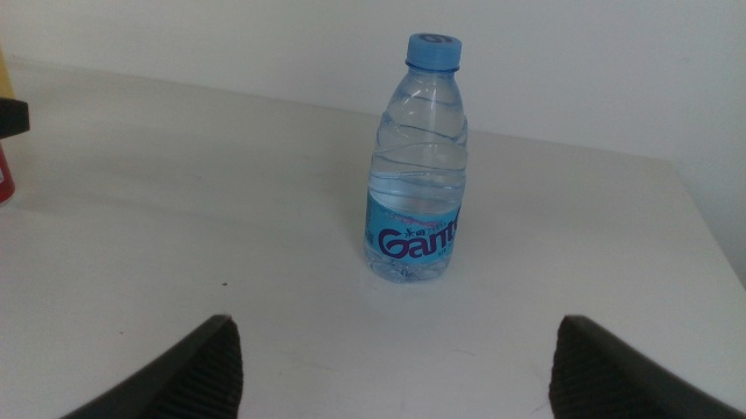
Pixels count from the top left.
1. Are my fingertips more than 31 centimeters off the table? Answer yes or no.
no
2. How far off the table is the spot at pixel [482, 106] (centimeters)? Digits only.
3.1
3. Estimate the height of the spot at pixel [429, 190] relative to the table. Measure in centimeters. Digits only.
7.6
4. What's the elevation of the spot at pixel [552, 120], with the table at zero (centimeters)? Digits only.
2.6
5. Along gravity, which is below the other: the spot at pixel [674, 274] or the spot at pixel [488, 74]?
spot at pixel [674, 274]
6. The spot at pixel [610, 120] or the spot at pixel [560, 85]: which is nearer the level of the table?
spot at pixel [610, 120]
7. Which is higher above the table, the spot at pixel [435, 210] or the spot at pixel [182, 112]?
spot at pixel [435, 210]
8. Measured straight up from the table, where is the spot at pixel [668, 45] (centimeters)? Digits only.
12.3
